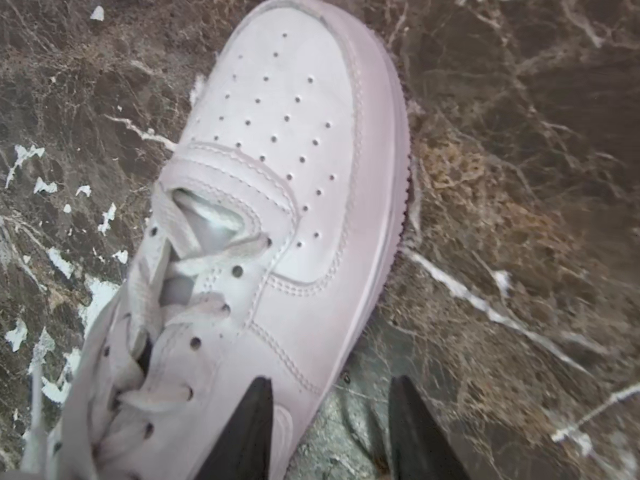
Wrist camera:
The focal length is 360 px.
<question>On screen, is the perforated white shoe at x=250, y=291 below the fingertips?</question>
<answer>No.</answer>
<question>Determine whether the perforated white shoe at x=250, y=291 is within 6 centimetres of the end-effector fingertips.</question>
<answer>Yes.</answer>
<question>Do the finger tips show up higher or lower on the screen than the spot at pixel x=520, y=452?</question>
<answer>Higher.</answer>
